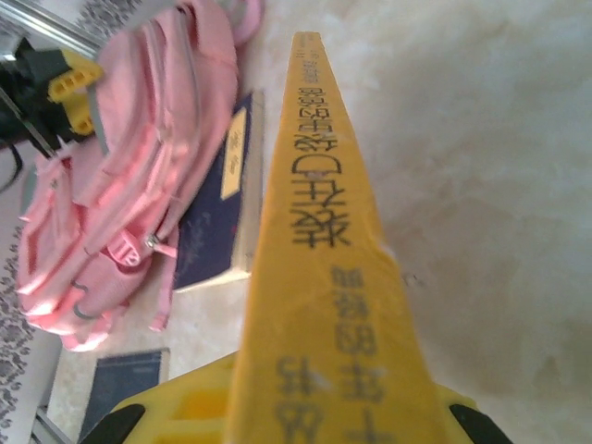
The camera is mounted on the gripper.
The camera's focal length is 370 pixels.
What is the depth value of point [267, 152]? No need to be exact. 34 cm
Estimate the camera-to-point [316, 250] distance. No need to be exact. 6 cm
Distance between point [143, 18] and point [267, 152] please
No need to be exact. 58 cm
